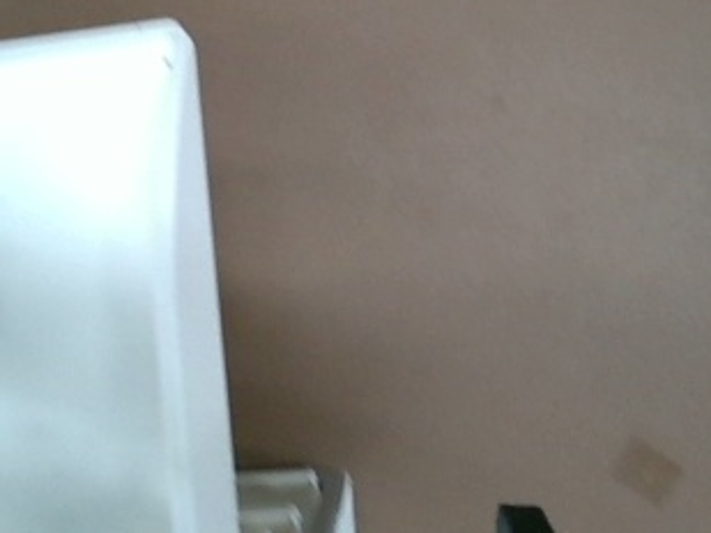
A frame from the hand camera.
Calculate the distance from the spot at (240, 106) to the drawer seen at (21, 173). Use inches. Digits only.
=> 8.4
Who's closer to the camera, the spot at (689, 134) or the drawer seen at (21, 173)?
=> drawer seen at (21, 173)
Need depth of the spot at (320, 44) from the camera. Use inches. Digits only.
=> 18.0
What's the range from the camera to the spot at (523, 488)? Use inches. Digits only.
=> 18.4
